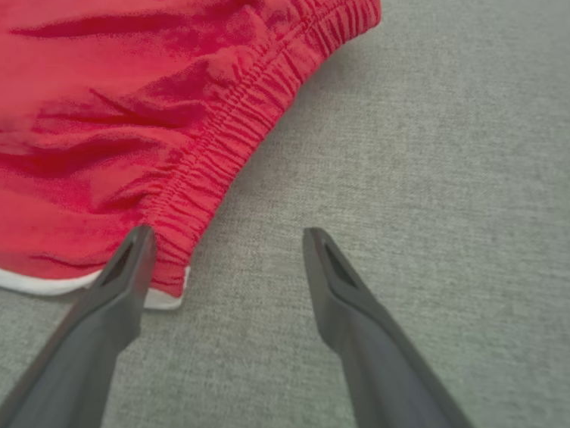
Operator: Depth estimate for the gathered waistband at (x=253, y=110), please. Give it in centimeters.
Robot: ~12.4 centimeters
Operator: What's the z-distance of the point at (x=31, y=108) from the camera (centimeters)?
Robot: ~11.8 centimeters
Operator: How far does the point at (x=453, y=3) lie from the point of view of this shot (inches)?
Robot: ~9.2 inches
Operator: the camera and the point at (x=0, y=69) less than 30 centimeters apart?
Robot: yep
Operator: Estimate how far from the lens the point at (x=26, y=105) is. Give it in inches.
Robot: ~4.7 inches
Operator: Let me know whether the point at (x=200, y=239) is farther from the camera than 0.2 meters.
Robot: nope
